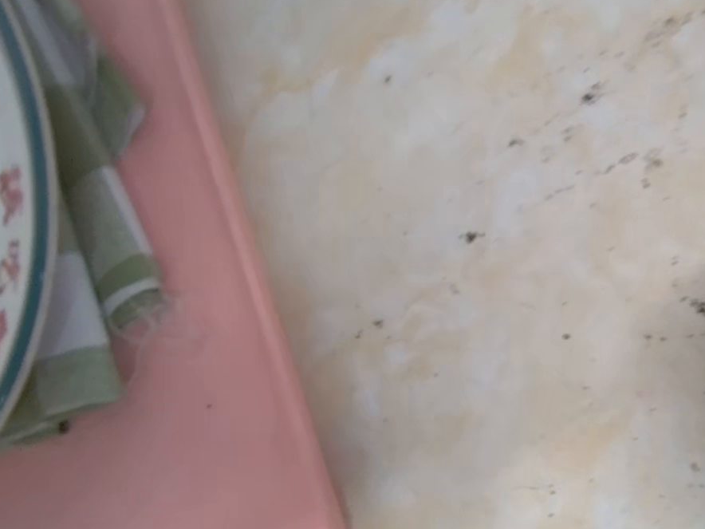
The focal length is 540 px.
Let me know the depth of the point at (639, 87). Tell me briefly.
The camera is 14.4cm from the point at (639, 87).
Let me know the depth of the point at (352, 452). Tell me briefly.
The camera is 16.2cm from the point at (352, 452).
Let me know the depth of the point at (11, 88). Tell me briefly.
The camera is 17.2cm from the point at (11, 88).
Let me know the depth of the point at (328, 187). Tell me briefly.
The camera is 17.2cm from the point at (328, 187).
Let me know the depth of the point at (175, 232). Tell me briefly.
The camera is 18.5cm from the point at (175, 232).
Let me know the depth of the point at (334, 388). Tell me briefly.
The camera is 16.6cm from the point at (334, 388).
